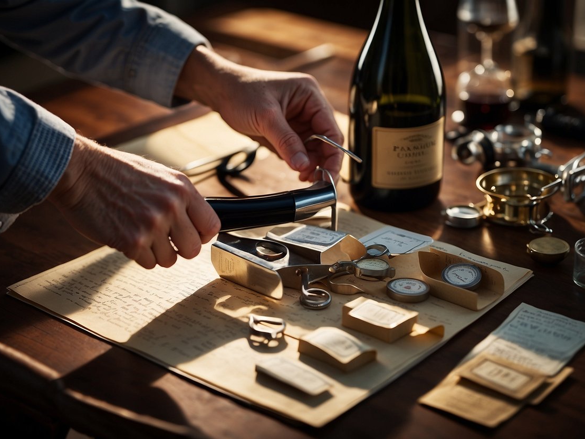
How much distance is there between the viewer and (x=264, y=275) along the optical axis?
2.60 ft

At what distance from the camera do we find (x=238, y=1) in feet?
8.20

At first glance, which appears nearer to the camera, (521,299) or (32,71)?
(521,299)

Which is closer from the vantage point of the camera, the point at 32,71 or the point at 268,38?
the point at 268,38

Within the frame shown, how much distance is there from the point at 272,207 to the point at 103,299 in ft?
0.76

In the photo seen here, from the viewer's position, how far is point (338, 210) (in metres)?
1.04

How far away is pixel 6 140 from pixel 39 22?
0.61 meters

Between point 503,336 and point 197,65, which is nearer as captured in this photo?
point 503,336

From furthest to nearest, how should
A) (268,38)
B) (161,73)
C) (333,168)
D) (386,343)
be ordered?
(268,38) → (161,73) → (333,168) → (386,343)

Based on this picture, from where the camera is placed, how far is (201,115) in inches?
56.4

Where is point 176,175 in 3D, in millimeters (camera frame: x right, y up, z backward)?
(-131, 50, -800)

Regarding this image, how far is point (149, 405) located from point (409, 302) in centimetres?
31

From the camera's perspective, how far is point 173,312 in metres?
0.79

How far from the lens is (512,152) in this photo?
1139mm

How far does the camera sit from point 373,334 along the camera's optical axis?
2.37ft

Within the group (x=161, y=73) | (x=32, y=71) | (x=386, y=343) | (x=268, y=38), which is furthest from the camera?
(x=32, y=71)

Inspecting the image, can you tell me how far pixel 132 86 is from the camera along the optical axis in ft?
4.17

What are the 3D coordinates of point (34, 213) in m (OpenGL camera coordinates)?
(-0.39, 0.01, -1.06)

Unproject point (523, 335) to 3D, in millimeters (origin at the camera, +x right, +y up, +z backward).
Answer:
(236, -118, -722)

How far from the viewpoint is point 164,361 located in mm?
700

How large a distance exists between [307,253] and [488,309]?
0.21 meters

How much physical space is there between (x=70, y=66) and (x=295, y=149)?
529 mm

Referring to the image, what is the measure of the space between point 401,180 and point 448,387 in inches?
16.0
